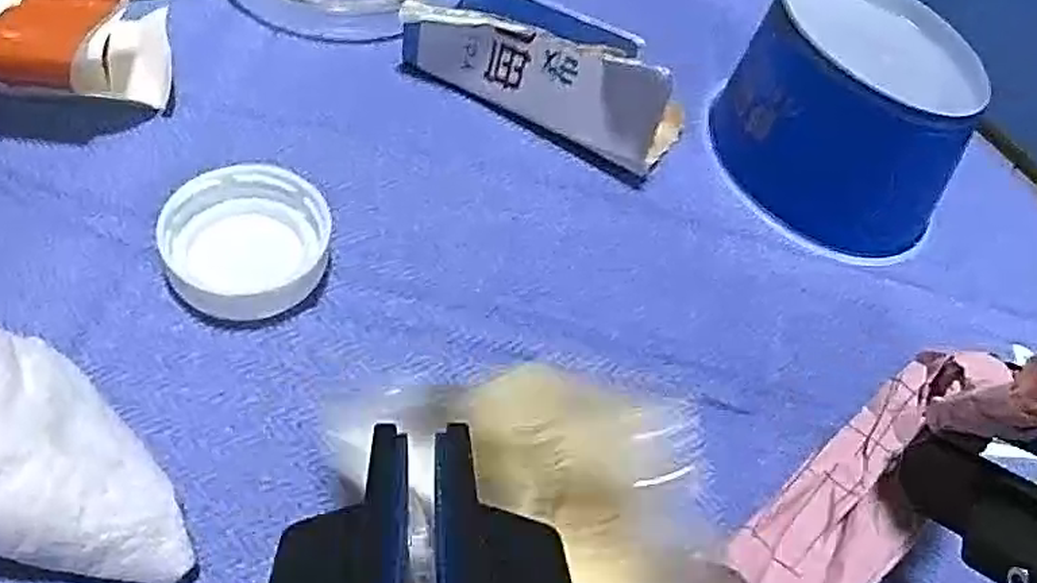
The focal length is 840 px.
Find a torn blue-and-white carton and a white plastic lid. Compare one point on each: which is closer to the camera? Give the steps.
Torn blue-and-white carton: at (535, 81), depth ~ 22.8 cm
White plastic lid: at (245, 243), depth ~ 19.0 cm
Comparison: 19.0 < 22.8
Answer: white plastic lid
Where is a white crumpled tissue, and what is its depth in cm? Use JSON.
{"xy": [22, 459], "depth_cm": 13.4}
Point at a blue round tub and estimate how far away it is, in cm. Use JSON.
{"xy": [852, 108], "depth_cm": 19.3}
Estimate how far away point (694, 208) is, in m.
0.224
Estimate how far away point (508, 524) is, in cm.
9.9
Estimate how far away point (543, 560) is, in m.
0.092
